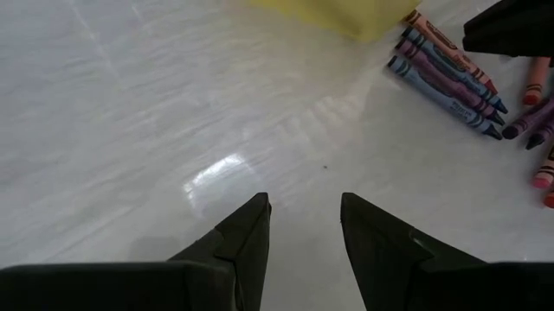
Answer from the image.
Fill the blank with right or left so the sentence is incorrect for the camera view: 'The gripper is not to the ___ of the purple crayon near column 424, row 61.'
left

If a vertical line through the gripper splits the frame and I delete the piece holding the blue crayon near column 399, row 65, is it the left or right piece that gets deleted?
right

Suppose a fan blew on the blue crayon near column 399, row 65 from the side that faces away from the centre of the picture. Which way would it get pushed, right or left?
left

